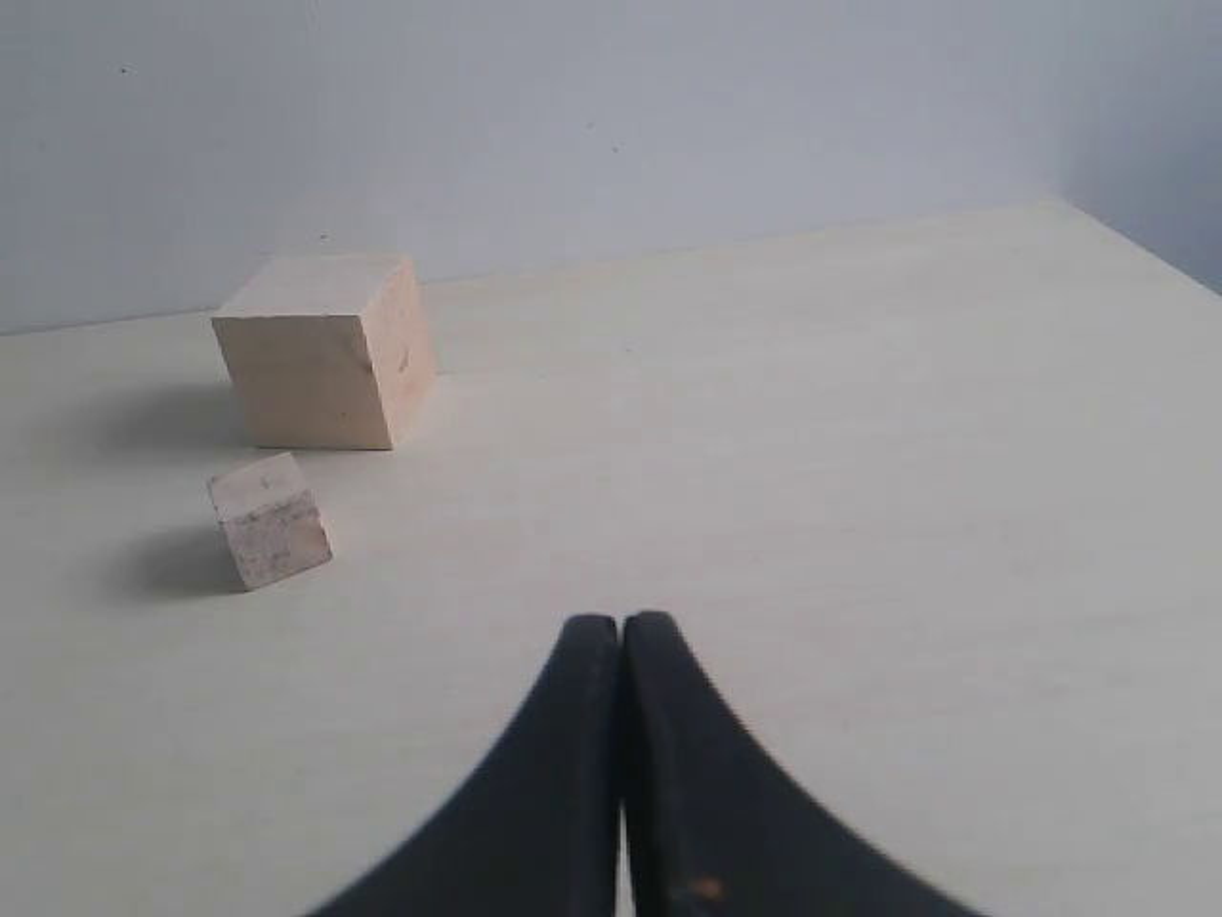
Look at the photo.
Quick one: the small wood cube @ (270, 520) or the large wood cube @ (325, 354), which is farther out from the camera?
The large wood cube
What would the small wood cube @ (270, 520) measure tip to tip? Roughly is fine.
5 centimeters
Determine the physical width of the large wood cube @ (325, 354). Roughly is fine.
11 centimeters
